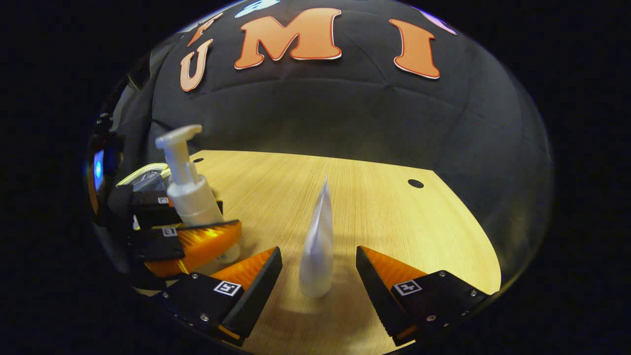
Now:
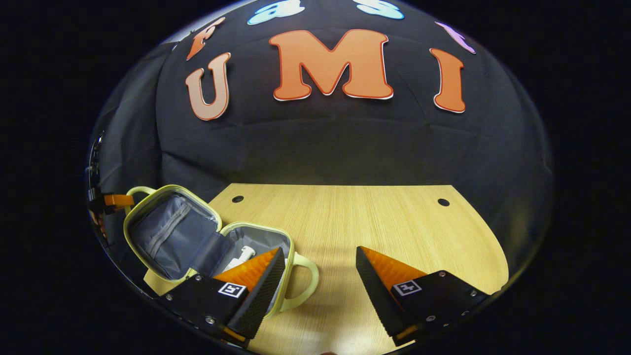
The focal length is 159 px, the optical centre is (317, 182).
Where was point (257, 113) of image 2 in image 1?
[222, 82]
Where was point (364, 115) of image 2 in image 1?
[311, 76]
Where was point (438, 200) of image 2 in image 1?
[409, 180]
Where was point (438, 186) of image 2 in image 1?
[414, 169]
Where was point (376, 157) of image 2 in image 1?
[327, 120]
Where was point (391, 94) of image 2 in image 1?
[339, 54]
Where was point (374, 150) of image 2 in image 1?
[324, 113]
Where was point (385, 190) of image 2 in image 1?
[340, 162]
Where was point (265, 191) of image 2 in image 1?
[223, 156]
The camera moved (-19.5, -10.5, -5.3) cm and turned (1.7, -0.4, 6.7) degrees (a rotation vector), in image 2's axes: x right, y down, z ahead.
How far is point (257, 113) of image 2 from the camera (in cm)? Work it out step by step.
Match in image 1: (222, 82)
Lens distortion: too large to triangulate
Depth by eye ≈ 45.8 cm
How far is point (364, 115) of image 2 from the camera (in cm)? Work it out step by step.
Match in image 1: (311, 76)
Lens distortion: too large to triangulate
Depth by eye ≈ 42.3 cm
